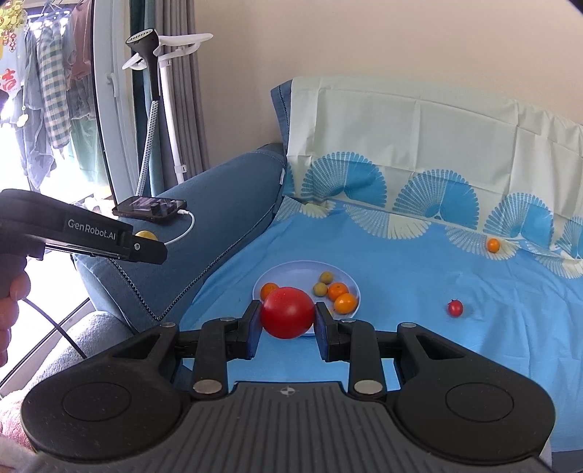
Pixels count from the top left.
Tell me whether the surface at x=184, y=346 is closer to the camera than the red tomato seen at x=287, y=311. Yes or no? yes
Estimate how far the red tomato seen at x=287, y=311 lies from the surface at x=404, y=56 in the physical scene. roughly 90.1 centimeters
I'm trying to figure out how much farther back the surface at x=404, y=56 is than the surface at x=106, y=233. Any idea? roughly 52.8 centimeters
